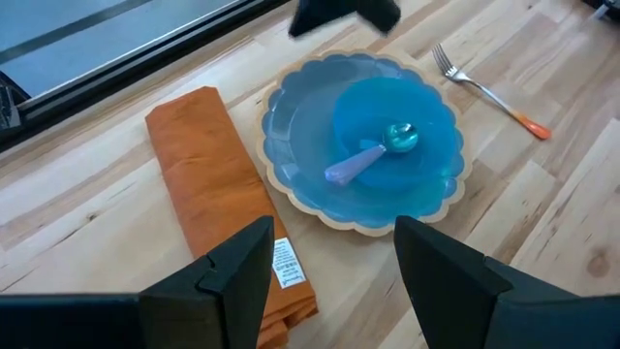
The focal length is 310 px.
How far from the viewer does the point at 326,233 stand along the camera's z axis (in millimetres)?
296

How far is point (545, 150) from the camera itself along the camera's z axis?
0.364m

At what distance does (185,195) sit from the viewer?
0.274 metres

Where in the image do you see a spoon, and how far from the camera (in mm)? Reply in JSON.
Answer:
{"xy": [373, 154], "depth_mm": 330}

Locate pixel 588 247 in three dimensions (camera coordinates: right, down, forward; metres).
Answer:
(0.280, 0.071, 0.315)

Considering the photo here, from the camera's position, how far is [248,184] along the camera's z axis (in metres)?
0.292

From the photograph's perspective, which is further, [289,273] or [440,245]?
[289,273]

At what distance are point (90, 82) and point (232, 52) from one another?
0.156 metres

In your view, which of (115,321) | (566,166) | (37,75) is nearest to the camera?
(115,321)

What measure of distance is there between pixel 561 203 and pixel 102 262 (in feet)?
1.497

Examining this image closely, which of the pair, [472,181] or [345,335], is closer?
[345,335]

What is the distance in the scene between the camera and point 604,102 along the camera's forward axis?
16.08 inches

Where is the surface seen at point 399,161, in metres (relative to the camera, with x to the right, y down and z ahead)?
(0.093, -0.017, 0.333)

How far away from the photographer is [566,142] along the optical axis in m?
0.372

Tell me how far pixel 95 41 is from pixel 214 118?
179.7cm

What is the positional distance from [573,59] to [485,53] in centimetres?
13.3

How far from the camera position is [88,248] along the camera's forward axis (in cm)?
27.0

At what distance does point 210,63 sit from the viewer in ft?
1.209
